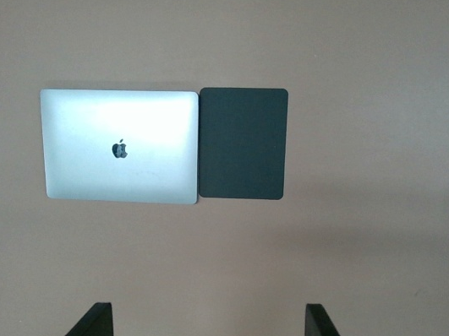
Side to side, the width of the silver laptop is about 21.0 centimeters.
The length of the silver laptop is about 30.2 centimeters.
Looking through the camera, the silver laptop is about 62.6 centimeters away.
